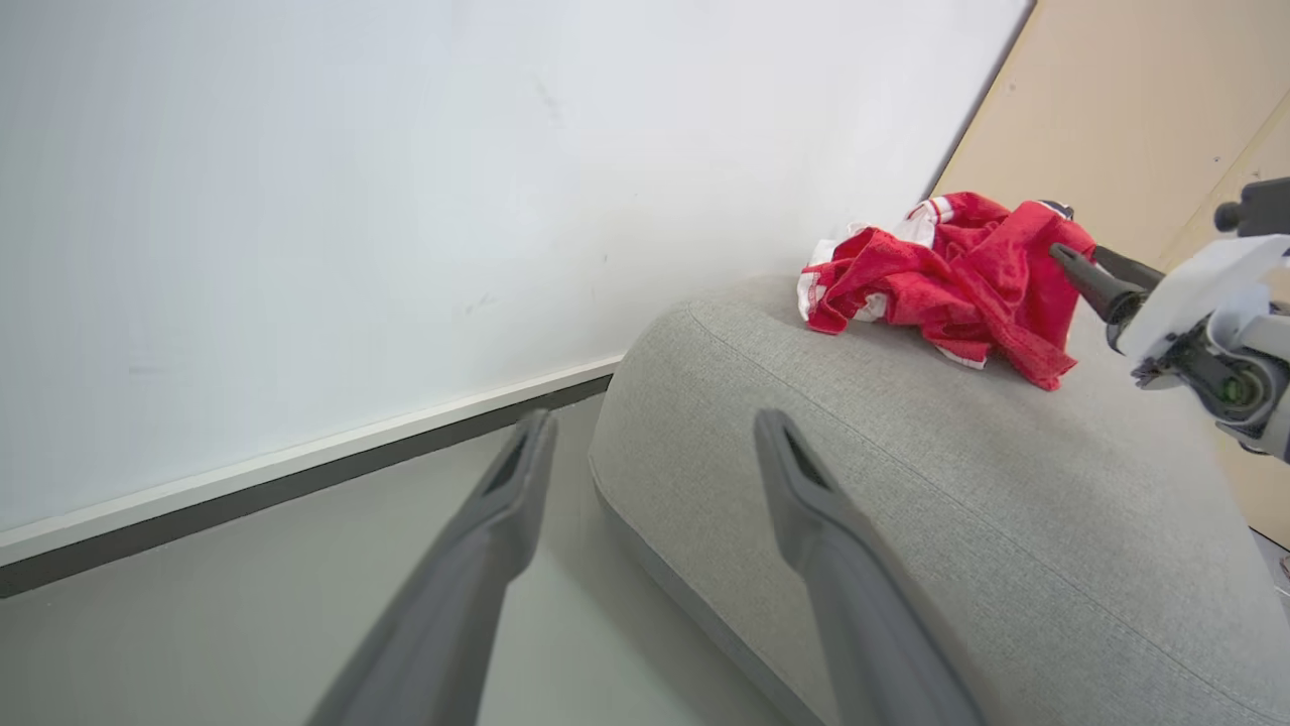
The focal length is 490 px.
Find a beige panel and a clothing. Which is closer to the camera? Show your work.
Beige panel: pixel (1129, 100), depth ≈ 116.1 cm
Clothing: pixel (947, 273), depth ≈ 41.6 cm
Compare the depths: 41.6 < 116.1
Closer to the camera: clothing
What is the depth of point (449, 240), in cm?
50.8
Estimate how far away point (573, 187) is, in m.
0.581
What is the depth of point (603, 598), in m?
0.558
